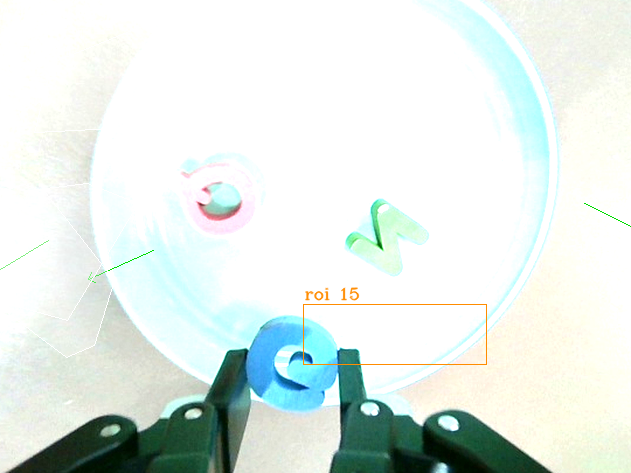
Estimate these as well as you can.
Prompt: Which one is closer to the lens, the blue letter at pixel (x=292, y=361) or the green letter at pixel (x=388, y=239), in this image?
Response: the blue letter

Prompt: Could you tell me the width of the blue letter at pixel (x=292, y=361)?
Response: 0.030 m

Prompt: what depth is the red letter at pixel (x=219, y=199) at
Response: 0.201 m

